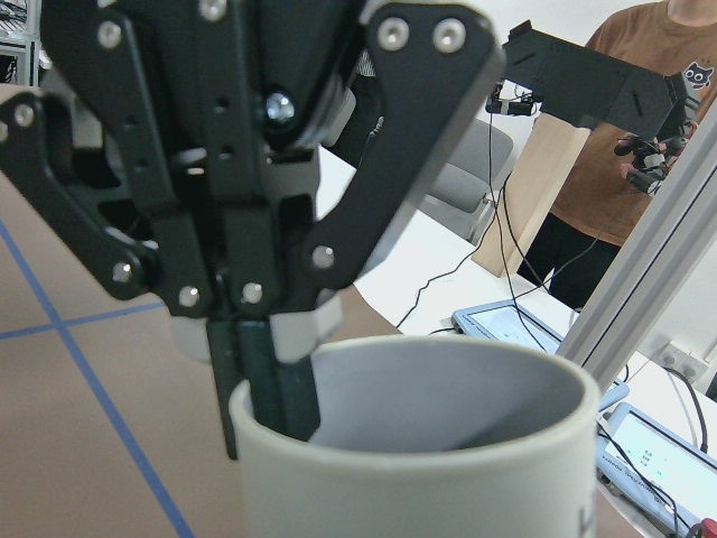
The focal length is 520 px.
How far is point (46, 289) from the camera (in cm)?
60.0
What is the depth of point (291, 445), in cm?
10.4
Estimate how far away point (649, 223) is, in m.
0.49
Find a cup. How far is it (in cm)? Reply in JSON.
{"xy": [449, 436], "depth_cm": 16.8}
